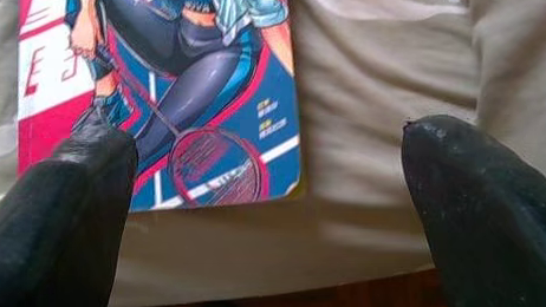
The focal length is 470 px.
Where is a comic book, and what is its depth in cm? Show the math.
Pixel: (155, 32)
Edges: (19, 33), (288, 33)
Size in pixels = 288 - 19 = 269 px
Physical size ~ 14.7 cm
Distance from the camera = focal length * physical size / size in pixels = 470 * 14.7 / 269 = 25.7 cm
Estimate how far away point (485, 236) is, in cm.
7.1
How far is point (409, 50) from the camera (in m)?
0.255
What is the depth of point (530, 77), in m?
0.210
